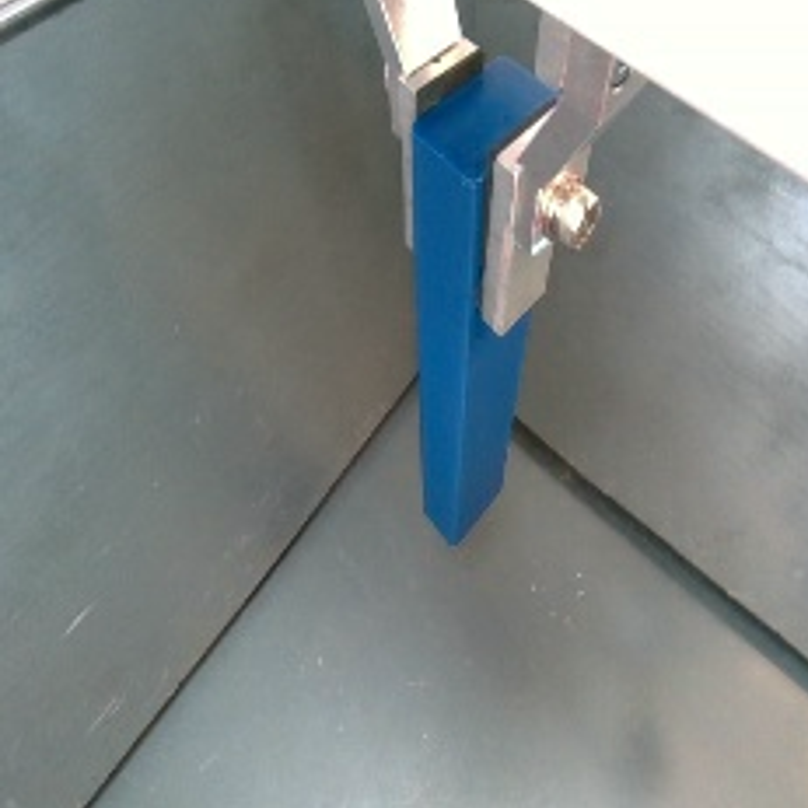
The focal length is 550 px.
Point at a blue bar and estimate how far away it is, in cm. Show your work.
Location: (470, 376)
Opposite edges: (436, 524), (490, 65)
Size in the image = √((490 − 436)² + (524 − 65)²) = 462 px
True size ≈ 15.3 cm
Distance from the camera = focal length × true size ÷ size in the image = 550 × 15.3 ÷ 462 = 18.2 cm
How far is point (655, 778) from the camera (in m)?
0.248
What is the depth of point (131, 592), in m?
0.247
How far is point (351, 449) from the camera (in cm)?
31.2
